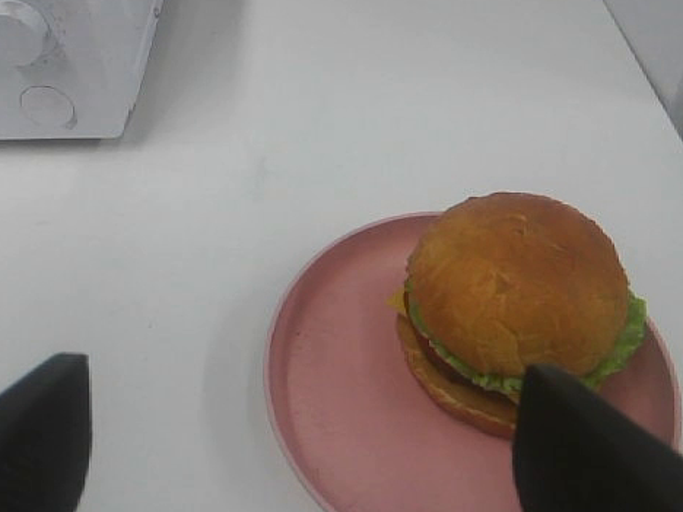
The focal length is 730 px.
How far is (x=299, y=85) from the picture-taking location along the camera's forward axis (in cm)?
58.0

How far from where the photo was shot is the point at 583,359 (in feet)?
1.098

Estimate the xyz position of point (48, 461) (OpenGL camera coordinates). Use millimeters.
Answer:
(-38, -27, -95)

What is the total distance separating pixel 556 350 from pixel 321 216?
201mm

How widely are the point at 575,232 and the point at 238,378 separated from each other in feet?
0.632

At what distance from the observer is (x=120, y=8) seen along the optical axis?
19.62 inches

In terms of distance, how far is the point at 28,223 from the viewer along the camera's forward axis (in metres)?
0.479

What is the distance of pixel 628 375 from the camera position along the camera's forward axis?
39.4cm

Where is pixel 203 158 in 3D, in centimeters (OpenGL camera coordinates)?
(-10.0, 7.1, -52.3)

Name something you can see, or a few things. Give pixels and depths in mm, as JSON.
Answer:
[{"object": "pink plate", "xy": [340, 406], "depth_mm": 387}, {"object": "burger", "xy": [517, 283], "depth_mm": 328}]

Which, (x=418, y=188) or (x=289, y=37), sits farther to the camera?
(x=289, y=37)

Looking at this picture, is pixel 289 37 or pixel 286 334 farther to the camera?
pixel 289 37

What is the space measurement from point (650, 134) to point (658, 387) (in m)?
0.234

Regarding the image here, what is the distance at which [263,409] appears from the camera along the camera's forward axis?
15.48 inches

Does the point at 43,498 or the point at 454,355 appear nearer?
the point at 43,498

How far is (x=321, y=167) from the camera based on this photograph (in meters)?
0.518

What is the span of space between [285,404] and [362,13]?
40.1cm

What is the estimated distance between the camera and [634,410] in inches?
15.10
